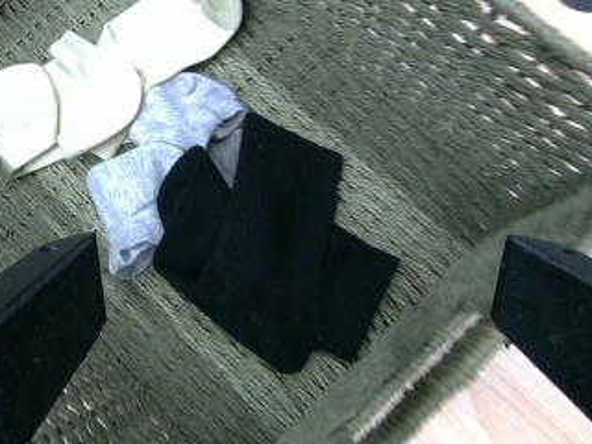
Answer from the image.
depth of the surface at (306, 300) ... 9.7 inches
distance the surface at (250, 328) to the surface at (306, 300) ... 1.5 inches
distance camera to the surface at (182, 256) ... 8.7 inches
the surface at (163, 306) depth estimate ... 10.3 inches
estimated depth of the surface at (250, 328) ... 9.4 inches
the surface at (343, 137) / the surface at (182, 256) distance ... 5.3 inches
